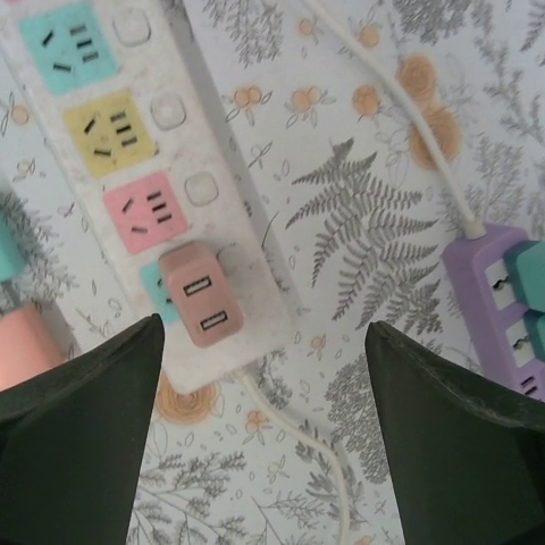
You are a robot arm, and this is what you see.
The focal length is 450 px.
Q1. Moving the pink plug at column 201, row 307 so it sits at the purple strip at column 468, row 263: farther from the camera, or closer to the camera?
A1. farther

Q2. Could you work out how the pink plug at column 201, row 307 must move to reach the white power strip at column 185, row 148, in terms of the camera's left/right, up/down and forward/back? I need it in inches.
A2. 0.5 inches left, 3.1 inches up, 1.2 inches forward

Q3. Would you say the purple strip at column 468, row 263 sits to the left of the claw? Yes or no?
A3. no

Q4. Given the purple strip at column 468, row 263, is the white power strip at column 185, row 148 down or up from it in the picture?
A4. up

